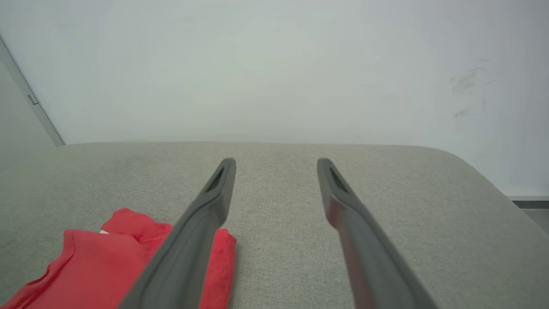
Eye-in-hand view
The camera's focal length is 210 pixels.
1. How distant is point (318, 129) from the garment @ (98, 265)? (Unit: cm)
~57.8 cm
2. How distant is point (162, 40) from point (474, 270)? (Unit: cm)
~78.4 cm
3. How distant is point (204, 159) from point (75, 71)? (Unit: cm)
~61.1 cm
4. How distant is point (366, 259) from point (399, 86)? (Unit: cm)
~62.7 cm
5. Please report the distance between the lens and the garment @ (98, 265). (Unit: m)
~0.230 m
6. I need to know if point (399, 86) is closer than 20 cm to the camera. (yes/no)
No
